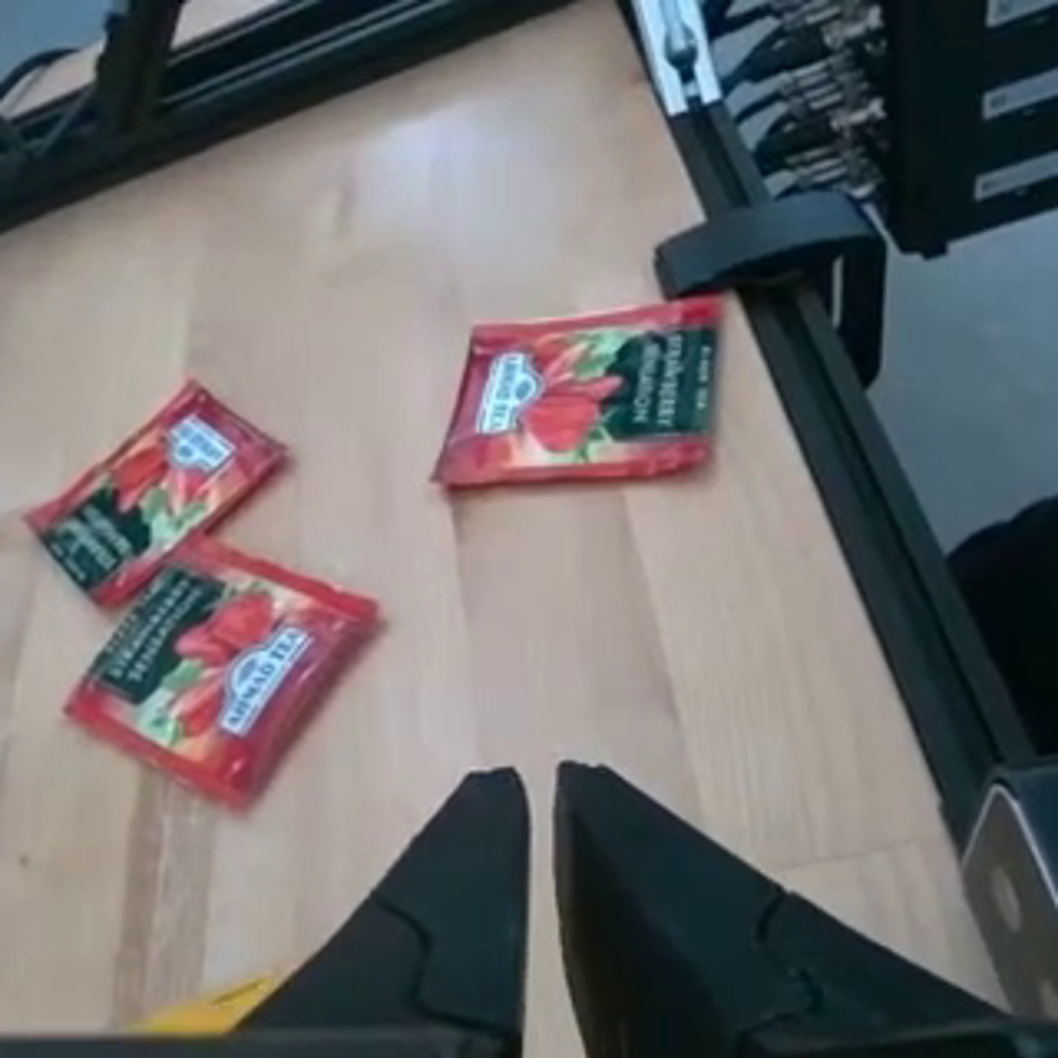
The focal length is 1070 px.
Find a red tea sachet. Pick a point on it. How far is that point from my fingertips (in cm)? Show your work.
Where the fingertips would meet: pixel (525, 793), depth ≈ 11.0 cm
Red tea sachet: pixel (583, 408), depth ≈ 29.5 cm
Ahead = object depth − fingertip depth = 29.5 − 11.0 = 18.5 cm
Right of the fingertips ≈ 3.3 cm
Down from the fingertips ≈ -7.3 cm
Distance = √(ahead² + right² + down²) = √(18.5² + 3.3² + (-7.3)²) = 20.2 cm
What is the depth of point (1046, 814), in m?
0.15
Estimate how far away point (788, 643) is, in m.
0.24
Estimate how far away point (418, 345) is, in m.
0.34
